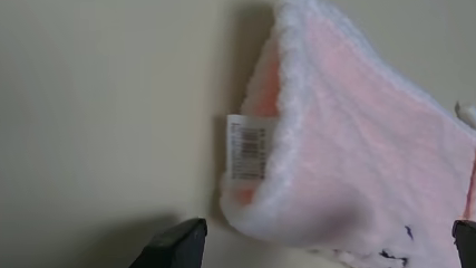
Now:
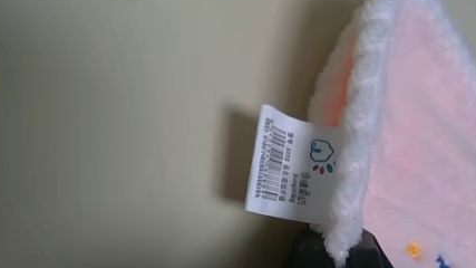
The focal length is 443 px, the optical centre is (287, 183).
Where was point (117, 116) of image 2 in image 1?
out of view
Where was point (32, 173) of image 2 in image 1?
out of view
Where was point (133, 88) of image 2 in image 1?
out of view
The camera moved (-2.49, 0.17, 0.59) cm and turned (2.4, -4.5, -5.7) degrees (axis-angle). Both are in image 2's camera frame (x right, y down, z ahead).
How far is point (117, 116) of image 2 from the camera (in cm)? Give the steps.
Match in image 1: out of view, so can't triangulate
Depth ≈ 10.2 cm
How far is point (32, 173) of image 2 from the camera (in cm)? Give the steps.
Match in image 1: out of view, so can't triangulate
Depth ≈ 9.0 cm
